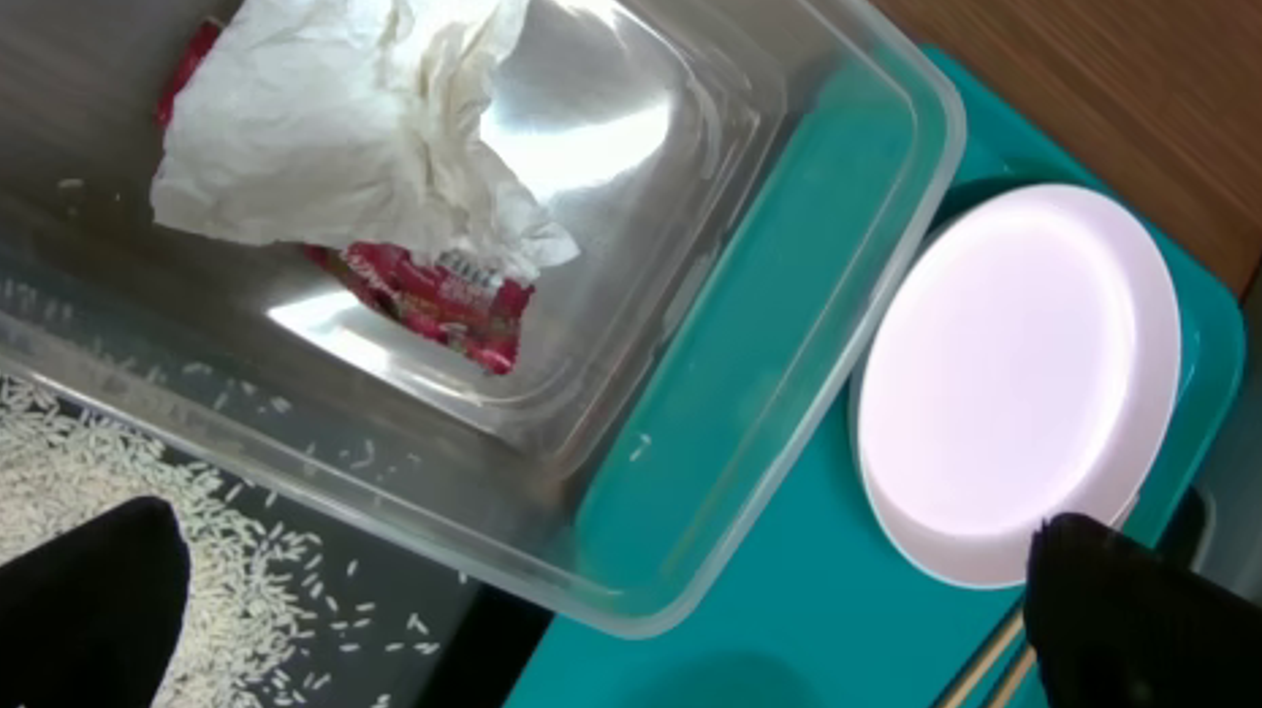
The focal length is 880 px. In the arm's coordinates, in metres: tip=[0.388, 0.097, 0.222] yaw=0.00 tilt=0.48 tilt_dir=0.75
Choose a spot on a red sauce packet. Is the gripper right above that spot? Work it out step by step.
Red sauce packet: at (454, 302)
Spot straight below the gripper: (393, 267)
Offset right in the image ≈ 0.018 m
Offset up in the image ≈ -0.013 m
Image right, in the arm's axes = (cos(yaw), sin(yaw)) = (cos(0.00), sin(0.00)) = (1.000, 0.000)
Image up, in the arm's axes = (-sin(yaw), cos(yaw)) = (0.000, 1.000)
Move = offset right × image right + offset up × image up = 0.018 × (1.000, 0.000) + (-0.013) × (0.000, 1.000) = (0.018, -0.013) m
New position = tip + move = (0.388, 0.097) + (0.018, -0.013) = (0.406, 0.084) m
Distance to move = √(0.018² + (-0.013)²) = 0.022 m
Lined up (within 0.02 m)? 0.022 ≥ 0.02, so no
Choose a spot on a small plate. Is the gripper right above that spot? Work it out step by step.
Small plate: at (1021, 370)
Spot straight below the gripper: (393, 267)
Offset right in the image ≈ 0.293 m
Offset up in the image ≈ -0.071 m
Image right, in the arm's axes = (cos(yaw), sin(yaw)) = (cos(0.00), sin(0.00)) = (1.000, 0.000)
Image up, in the arm's axes = (-sin(yaw), cos(yaw)) = (0.000, 1.000)
Move = offset right × image right + offset up × image up = 0.293 × (1.000, 0.000) + (-0.071) × (0.000, 1.000) = (0.293, -0.071) m
New position = tip + move = (0.388, 0.097) + (0.293, -0.071) = (0.681, 0.026) m
Distance to move = √(0.293² + (-0.071)²) = 0.301 m
Lined up (within 0.02 m)? 0.301 ≥ 0.02, so no
